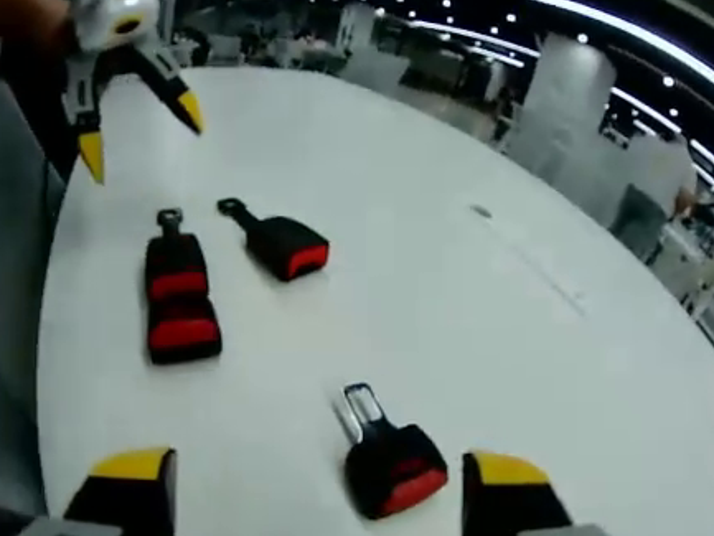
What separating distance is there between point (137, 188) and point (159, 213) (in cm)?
8.3

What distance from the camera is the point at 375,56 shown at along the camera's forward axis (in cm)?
162.4

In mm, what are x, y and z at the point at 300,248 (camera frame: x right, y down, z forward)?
(-47, -17, 295)

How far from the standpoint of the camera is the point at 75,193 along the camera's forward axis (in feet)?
1.110

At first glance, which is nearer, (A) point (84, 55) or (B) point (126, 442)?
(B) point (126, 442)

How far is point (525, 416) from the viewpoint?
0.825ft

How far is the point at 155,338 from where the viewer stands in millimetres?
193

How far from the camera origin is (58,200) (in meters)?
0.330

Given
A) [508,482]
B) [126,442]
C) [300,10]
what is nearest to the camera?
[508,482]

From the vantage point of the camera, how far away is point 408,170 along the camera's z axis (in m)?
0.645

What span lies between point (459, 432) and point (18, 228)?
0.433 metres

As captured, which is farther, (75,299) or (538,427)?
(538,427)

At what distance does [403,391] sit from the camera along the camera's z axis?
0.243 m

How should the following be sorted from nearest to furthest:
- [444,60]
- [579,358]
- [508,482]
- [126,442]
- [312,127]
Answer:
[508,482] → [126,442] → [579,358] → [312,127] → [444,60]

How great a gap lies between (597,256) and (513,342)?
1.663 feet

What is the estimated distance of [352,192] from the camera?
491mm

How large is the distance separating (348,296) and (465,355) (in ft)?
0.385

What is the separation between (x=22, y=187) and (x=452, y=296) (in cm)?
48.2

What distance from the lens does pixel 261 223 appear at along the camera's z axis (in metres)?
0.322

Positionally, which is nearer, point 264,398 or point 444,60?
point 264,398

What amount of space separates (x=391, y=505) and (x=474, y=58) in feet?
19.588

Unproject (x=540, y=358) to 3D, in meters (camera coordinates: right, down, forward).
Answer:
(0.191, 0.086, 0.315)

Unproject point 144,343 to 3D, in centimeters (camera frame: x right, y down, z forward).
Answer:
(-15.0, 5.2, 21.1)
